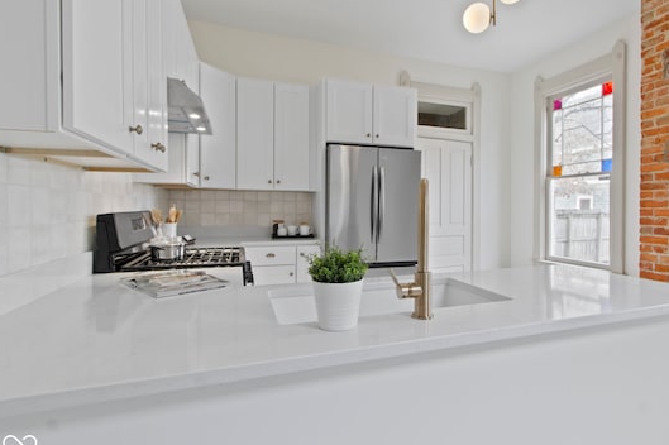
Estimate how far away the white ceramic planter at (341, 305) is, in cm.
92.5
